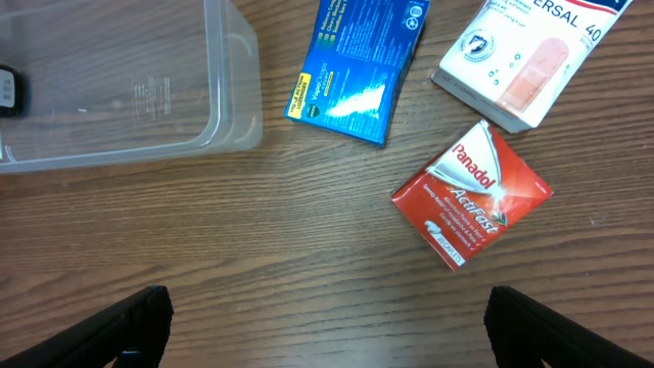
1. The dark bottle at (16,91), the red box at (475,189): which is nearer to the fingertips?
the red box
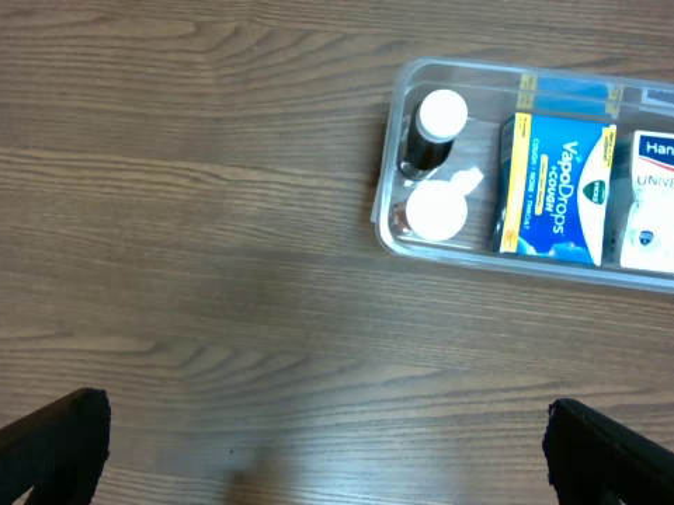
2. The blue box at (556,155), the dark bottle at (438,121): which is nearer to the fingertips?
the dark bottle
